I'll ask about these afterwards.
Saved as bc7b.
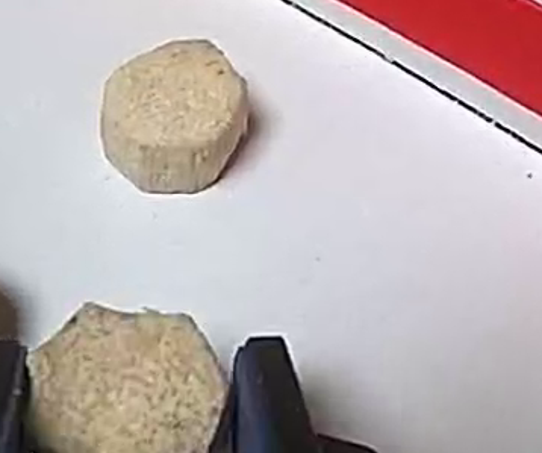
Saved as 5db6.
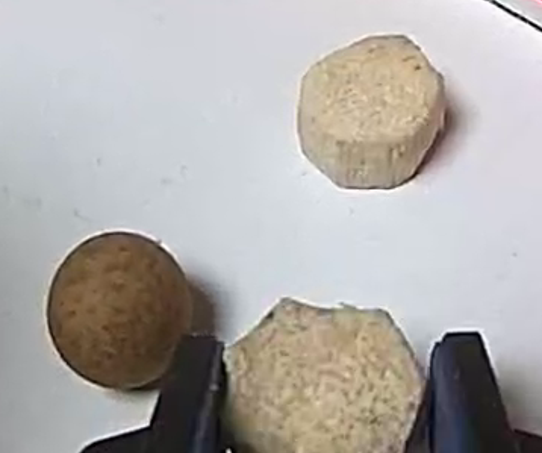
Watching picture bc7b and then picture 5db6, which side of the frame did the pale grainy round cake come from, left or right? left
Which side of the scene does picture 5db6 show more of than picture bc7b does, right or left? left
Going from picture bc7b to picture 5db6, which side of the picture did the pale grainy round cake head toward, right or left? right
